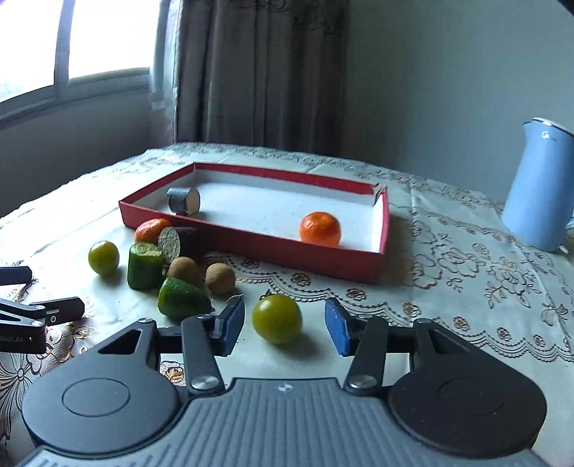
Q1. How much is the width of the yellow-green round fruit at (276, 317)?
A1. Around 0.033 meters, I'd say.

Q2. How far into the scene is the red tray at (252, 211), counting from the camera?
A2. I'd say 0.356 meters.

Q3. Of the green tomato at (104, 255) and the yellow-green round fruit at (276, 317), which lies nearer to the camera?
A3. It's the yellow-green round fruit.

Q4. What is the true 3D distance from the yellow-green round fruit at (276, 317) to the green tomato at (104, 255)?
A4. They're about 0.178 meters apart.

